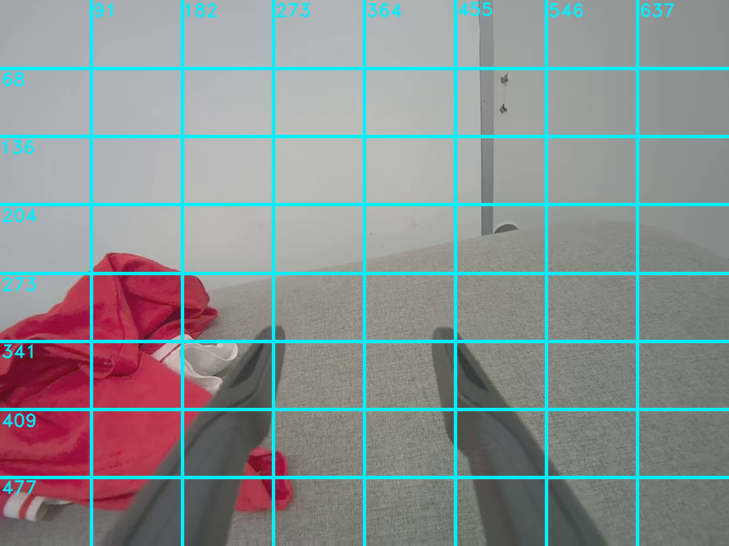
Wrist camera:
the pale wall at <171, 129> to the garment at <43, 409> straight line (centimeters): 36.8
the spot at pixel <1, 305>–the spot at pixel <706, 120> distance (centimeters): 112.0
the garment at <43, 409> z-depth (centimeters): 20.2
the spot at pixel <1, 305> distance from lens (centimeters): 55.1
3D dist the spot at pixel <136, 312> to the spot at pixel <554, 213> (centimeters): 61.4
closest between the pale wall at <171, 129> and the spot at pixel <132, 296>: spot at pixel <132, 296>
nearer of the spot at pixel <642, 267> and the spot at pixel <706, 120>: spot at pixel <642, 267>
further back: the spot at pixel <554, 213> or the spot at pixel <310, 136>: spot at pixel <554, 213>
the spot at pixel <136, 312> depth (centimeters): 24.5
